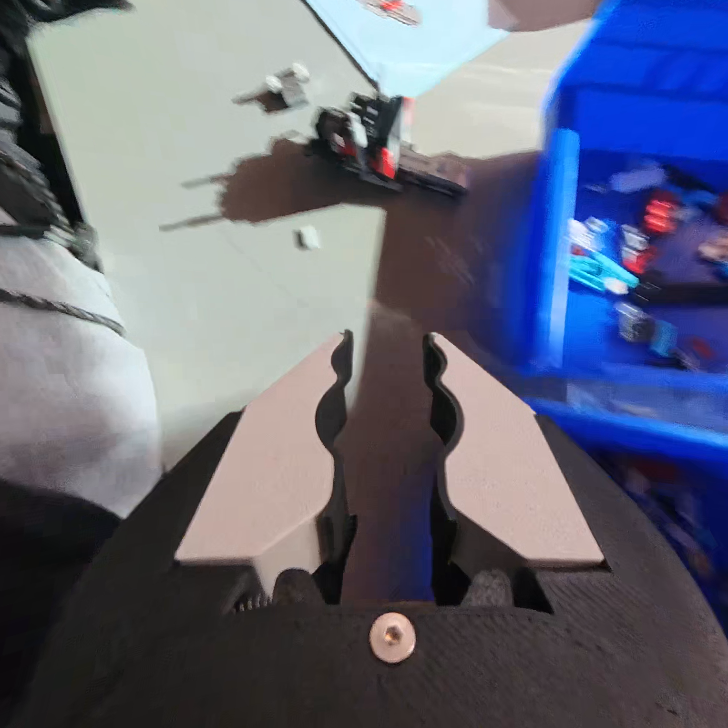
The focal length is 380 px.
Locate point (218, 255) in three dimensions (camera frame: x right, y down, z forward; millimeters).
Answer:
(-112, -84, 313)

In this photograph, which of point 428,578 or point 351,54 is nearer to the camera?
point 428,578

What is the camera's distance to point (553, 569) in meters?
0.060

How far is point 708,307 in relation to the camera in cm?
26.5

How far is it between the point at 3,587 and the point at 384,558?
19.7cm

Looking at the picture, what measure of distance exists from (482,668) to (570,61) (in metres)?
0.321

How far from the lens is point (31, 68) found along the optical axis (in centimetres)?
35.8

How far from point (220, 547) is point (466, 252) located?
27.6 centimetres

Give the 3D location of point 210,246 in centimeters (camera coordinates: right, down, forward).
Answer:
(-11.8, -9.1, 31.5)

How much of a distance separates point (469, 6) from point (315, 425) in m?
0.403

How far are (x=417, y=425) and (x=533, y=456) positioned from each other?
20.0 centimetres

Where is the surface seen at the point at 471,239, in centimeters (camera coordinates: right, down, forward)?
(8.4, -9.6, 29.5)

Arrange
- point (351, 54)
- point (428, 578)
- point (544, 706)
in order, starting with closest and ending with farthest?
point (544, 706) → point (428, 578) → point (351, 54)

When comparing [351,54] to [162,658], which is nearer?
[162,658]

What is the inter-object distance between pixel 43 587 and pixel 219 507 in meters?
0.188

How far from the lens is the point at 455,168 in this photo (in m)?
0.288

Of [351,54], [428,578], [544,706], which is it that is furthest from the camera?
[351,54]

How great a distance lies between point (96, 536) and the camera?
0.220 m

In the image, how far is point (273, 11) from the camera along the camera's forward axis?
1.119 ft

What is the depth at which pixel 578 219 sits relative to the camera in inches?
11.27

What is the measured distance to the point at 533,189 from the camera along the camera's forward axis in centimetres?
29.6

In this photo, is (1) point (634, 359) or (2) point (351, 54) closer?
(1) point (634, 359)

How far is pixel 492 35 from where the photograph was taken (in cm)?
31.9
